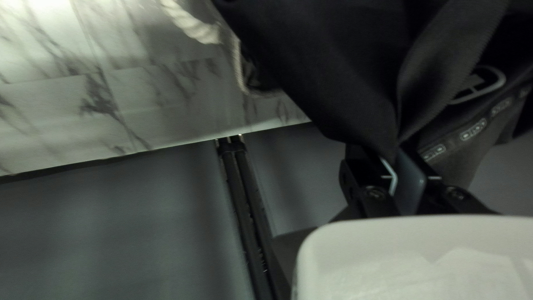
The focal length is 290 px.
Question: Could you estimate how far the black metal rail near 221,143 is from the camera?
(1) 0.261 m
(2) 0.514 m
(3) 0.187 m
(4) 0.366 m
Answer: 2

